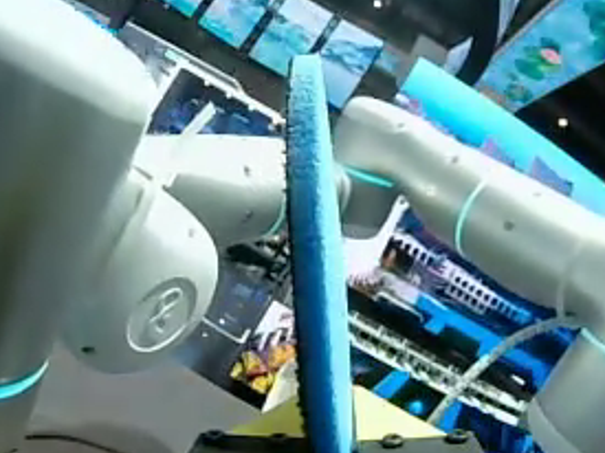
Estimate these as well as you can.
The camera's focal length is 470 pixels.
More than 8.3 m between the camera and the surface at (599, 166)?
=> Nope.
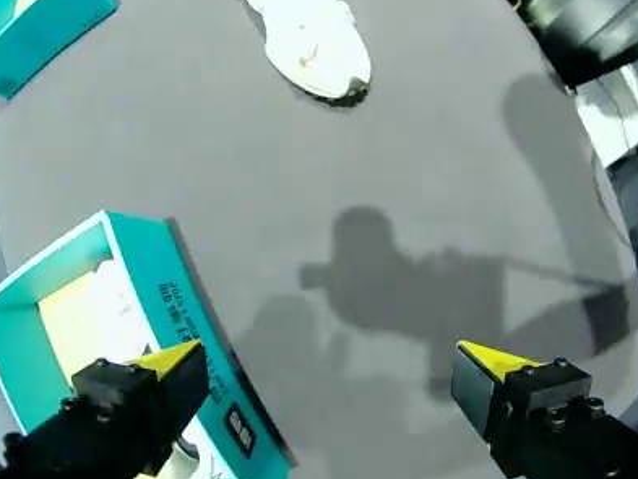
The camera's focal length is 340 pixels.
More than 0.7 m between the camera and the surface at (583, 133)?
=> Nope.
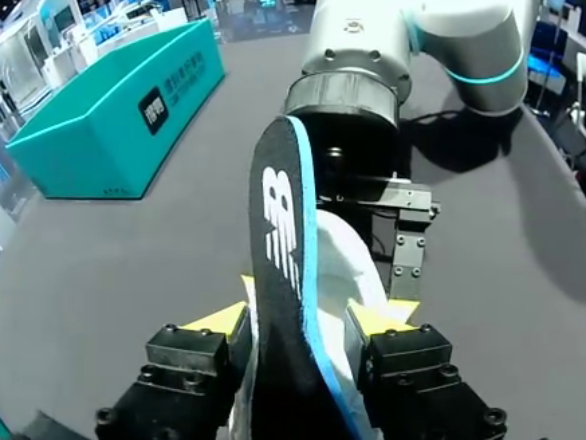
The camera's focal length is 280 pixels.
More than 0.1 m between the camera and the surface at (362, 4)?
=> Yep.
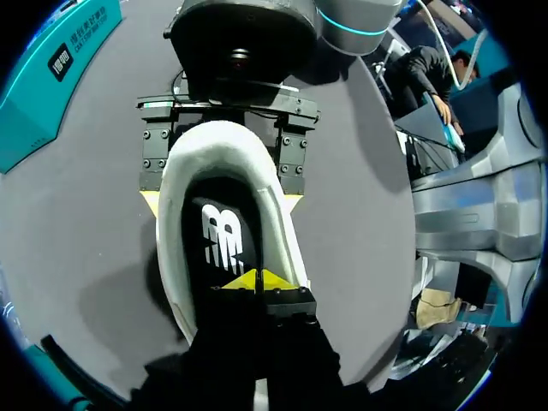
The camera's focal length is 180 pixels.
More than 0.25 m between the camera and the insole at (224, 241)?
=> Nope.
